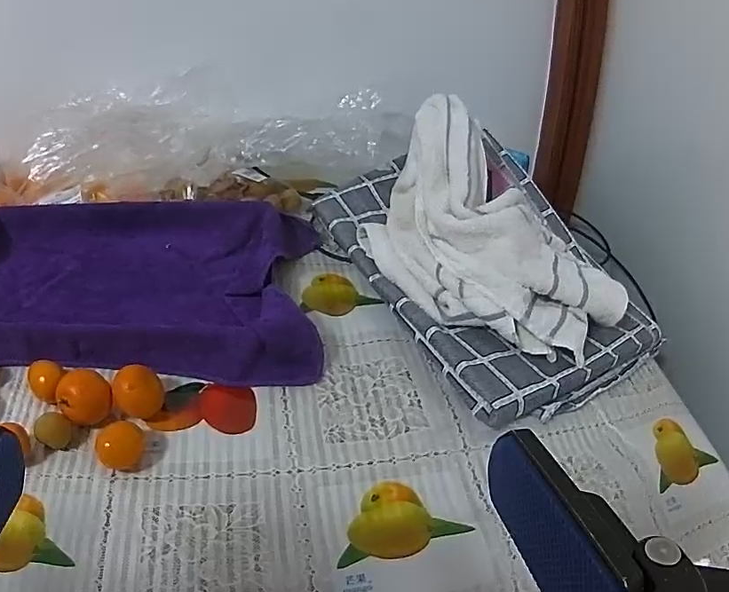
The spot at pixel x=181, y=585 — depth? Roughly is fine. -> About 269 millimetres.
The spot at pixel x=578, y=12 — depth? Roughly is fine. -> About 601 millimetres.
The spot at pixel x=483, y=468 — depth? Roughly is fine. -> About 366 millimetres.
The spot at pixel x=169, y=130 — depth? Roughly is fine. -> About 572 millimetres.
